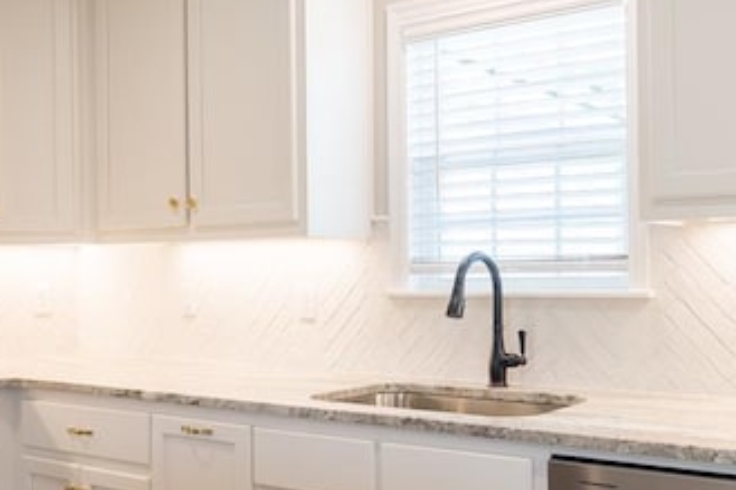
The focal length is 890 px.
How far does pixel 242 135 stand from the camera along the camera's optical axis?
2.99m

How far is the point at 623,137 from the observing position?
2.48 meters

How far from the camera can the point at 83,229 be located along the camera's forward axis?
11.5ft

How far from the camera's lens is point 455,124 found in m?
2.86

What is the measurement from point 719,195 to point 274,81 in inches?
58.8

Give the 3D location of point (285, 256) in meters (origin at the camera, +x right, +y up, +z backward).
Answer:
(-0.29, -0.04, -3.26)

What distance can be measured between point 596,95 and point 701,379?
0.87 metres

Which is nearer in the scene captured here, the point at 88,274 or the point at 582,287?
the point at 582,287

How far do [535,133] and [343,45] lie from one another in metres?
0.72

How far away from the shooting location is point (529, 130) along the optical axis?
106 inches

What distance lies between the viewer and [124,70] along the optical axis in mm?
3399

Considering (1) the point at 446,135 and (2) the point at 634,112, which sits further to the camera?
(1) the point at 446,135

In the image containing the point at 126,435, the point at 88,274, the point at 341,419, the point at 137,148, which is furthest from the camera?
the point at 88,274

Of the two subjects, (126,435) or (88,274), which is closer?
(126,435)

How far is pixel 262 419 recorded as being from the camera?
2420 millimetres

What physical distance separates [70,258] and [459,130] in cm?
197

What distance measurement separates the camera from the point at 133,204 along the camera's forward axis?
3355 mm

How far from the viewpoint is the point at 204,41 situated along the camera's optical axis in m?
3.11

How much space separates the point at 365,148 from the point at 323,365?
758mm

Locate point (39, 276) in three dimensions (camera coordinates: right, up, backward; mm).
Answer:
(-1339, -134, -3935)

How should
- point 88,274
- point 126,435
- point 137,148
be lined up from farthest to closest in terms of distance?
1. point 88,274
2. point 137,148
3. point 126,435

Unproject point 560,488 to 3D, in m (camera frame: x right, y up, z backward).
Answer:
(0.41, -0.52, -1.84)

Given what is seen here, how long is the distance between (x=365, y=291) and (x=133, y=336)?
46.9 inches
